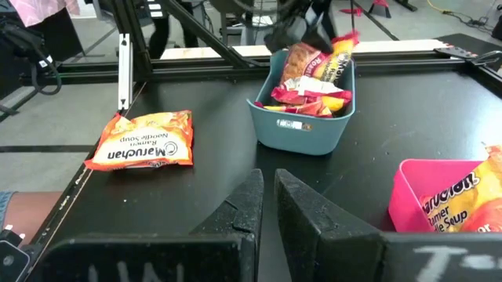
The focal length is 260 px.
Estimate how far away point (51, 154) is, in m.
1.568
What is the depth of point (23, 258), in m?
0.254
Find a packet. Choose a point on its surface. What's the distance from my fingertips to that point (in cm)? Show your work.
Where the fingertips would meet: at (274, 182), depth ≈ 10.9 cm
Packet: at (147, 141), depth ≈ 35.8 cm
Forward = object depth - fingertip depth = 35.8 - 10.9 = 24.9 cm
Right of the fingertips ≈ -15.4 cm
Down from the fingertips ≈ -1.5 cm
Straight-line distance = sqrt(forward^2 + right^2 + down^2) = sqrt(24.9^2 + (-15.4)^2 + (-1.5)^2) = 29.3 cm
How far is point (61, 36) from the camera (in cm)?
246.0
